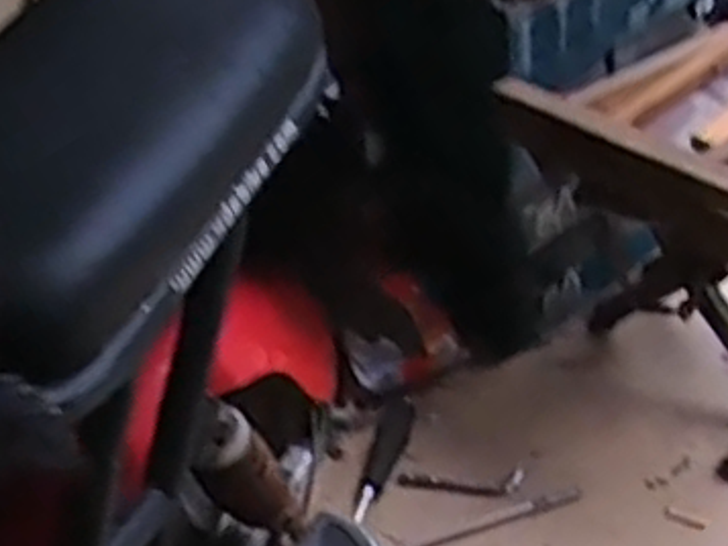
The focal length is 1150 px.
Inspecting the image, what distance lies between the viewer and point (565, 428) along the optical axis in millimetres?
1160

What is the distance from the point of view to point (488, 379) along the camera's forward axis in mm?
1216

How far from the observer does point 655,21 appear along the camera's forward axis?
120.1cm

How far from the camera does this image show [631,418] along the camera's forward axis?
118.1 cm

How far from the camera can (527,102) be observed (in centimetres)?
102.4

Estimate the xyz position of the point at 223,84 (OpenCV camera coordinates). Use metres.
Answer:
(-0.068, -0.095, 0.625)

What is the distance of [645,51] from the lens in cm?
120.5

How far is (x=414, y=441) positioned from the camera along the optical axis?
1165 mm

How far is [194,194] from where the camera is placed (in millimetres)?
590

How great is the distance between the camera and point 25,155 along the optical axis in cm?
60.3

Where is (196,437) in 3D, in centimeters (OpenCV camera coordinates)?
(-8.8, 9.1, 65.0)

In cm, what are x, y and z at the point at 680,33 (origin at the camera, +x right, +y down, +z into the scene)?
(33.8, -25.4, 121.6)

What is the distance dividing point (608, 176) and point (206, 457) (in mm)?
483
